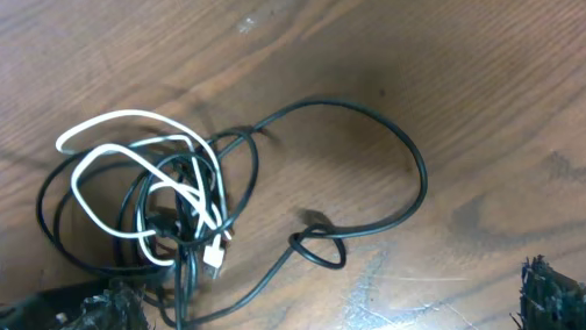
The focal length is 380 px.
Tell me the distance from the viewpoint to the surface at (569, 325). (in inches) Format: JSON -> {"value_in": 2.6}
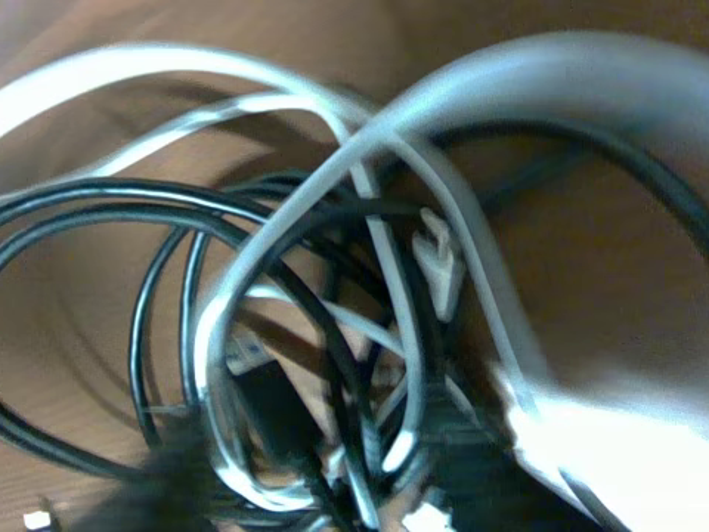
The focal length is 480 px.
Tell me the distance from the viewpoint to the surface at (463, 121). (in inches) Format: JSON -> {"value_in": 4.3}
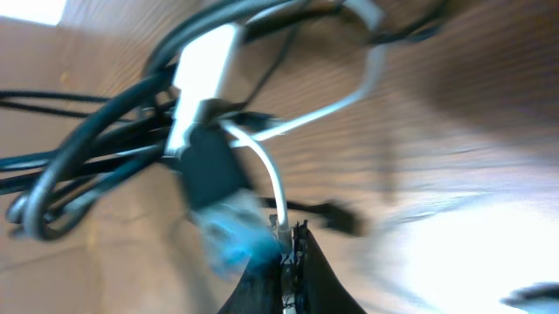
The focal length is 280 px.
Tell me the distance from the viewpoint to the surface at (520, 242). (in inches) Format: JSON -> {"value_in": 5.2}
